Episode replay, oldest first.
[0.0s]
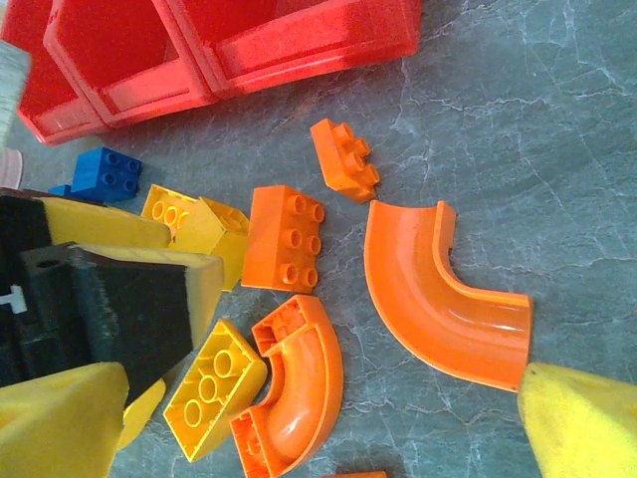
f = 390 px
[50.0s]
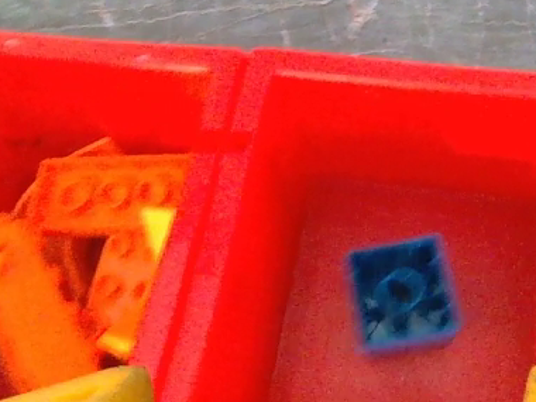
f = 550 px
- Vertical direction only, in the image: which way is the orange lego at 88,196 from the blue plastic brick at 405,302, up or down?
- Up.
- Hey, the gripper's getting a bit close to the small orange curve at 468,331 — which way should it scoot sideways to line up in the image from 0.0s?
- Right.
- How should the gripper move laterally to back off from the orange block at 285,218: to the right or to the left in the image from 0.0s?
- Right.
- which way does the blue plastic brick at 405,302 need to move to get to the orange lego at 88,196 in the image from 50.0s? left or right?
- Left.
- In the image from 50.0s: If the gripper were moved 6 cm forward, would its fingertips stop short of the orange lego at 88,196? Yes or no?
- Yes.
